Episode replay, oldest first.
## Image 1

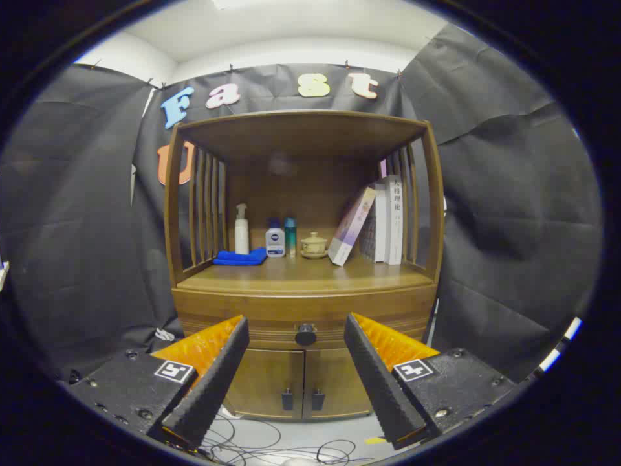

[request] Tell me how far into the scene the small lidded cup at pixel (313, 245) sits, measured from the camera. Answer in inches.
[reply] Approximately 24.8 inches.
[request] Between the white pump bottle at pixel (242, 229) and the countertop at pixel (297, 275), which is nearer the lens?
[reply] The countertop is closer.
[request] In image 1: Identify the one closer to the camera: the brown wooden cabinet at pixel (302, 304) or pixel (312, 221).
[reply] The brown wooden cabinet at pixel (302, 304), it seems.
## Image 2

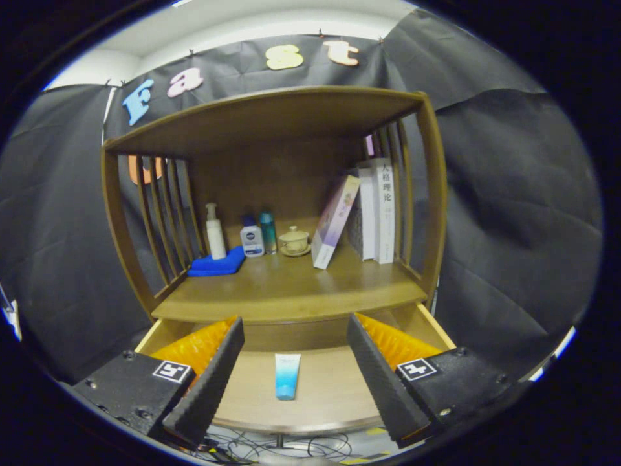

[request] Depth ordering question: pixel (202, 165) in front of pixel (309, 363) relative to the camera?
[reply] no
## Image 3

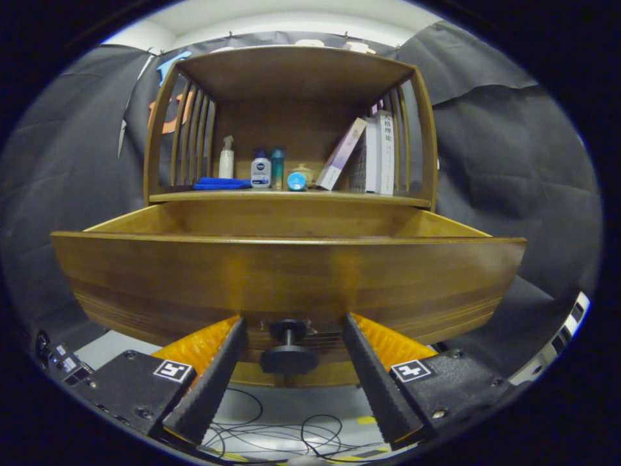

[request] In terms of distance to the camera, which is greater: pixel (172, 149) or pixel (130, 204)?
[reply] The farther one is pixel (130, 204).
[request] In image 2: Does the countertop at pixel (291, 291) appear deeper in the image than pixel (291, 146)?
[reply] no
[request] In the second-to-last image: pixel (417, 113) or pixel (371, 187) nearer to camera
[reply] Pixel (417, 113) is the nearer one.
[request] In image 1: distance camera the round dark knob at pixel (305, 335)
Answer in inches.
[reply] Approximately 12.4 inches.
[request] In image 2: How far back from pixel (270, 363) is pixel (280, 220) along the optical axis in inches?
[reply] It's 12.5 inches farther away.
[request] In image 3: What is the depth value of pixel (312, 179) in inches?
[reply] It's about 25.6 inches away.
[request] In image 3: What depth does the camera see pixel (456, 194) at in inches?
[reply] Approximately 31.0 inches.
